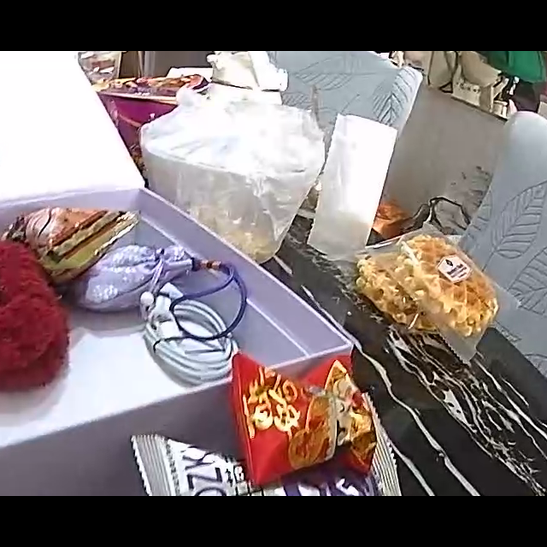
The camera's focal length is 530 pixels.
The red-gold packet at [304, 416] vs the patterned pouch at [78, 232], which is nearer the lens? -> red-gold packet
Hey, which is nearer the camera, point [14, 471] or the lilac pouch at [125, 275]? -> point [14, 471]
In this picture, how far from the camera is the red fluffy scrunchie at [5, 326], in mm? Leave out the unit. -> 221
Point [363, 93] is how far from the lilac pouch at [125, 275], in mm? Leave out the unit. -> 601
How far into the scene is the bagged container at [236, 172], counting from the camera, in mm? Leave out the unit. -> 373
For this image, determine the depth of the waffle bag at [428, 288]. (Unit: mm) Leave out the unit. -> 369
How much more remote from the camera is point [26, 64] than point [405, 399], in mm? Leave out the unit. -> 98
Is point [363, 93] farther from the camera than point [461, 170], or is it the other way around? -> point [461, 170]
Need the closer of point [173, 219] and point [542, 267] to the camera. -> point [173, 219]
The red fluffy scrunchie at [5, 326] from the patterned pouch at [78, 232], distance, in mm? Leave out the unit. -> 96
